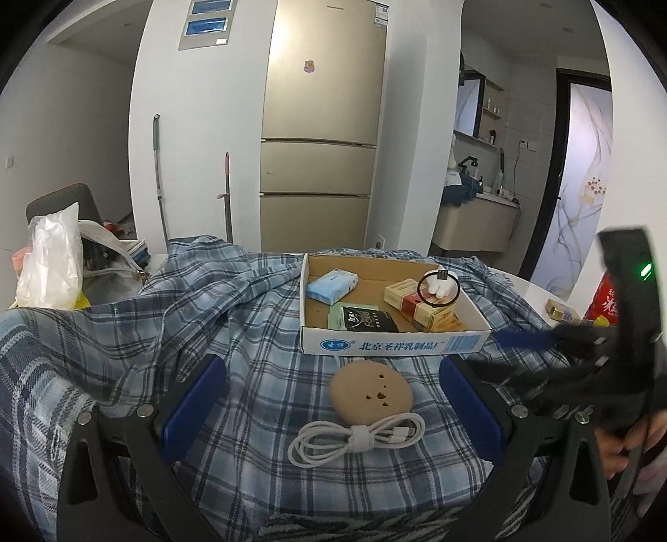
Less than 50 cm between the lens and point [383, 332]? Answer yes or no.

Yes

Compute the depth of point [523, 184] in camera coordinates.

Looks like 158.2 cm.

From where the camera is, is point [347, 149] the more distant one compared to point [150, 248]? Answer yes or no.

No

